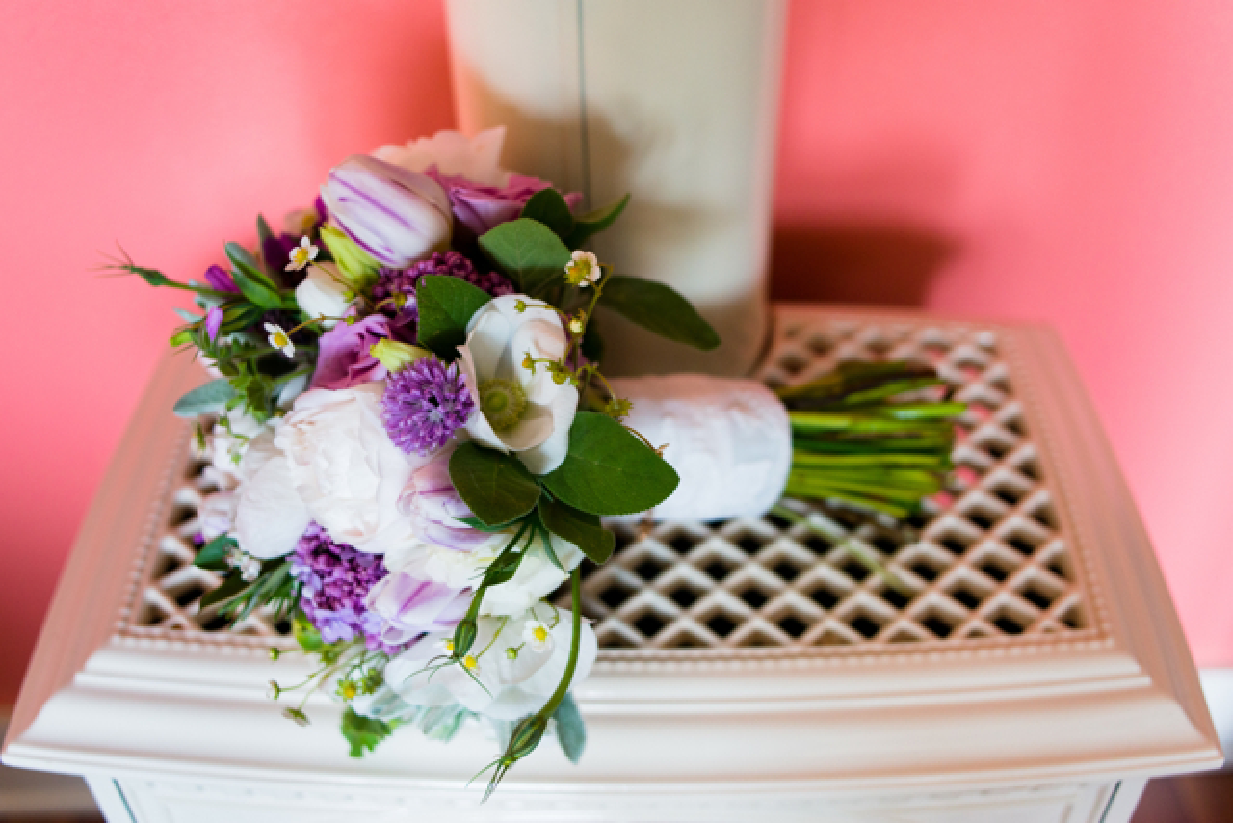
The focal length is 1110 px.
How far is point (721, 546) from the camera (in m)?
0.66
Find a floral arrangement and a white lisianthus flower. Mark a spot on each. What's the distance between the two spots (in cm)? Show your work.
Floral arrangement: at (476, 436), depth ≈ 47.3 cm
White lisianthus flower: at (494, 667), depth ≈ 49.3 cm
Gap across the image ≈ 10.3 cm
Depth gap = 49.3 - 47.3 = 2.0 cm
Distance = √(gap across the image² + depth gap²) = √(10.3² + 2.0²) = 10.5 cm
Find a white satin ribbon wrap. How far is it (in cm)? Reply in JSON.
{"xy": [713, 442], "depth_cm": 61.9}
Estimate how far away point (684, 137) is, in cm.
62.3
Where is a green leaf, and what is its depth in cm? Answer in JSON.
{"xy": [609, 471], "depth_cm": 48.1}
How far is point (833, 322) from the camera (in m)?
0.78
